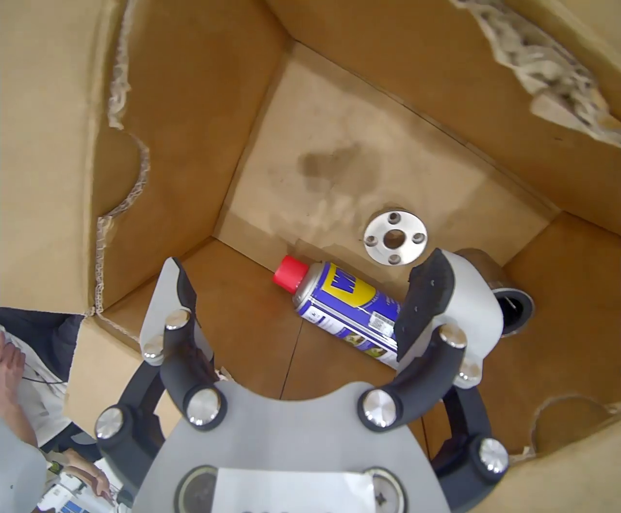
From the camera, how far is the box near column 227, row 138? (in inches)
7.9

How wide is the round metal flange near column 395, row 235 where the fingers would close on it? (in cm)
6.2

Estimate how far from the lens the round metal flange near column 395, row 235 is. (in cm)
23.7

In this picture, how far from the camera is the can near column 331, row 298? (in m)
0.226

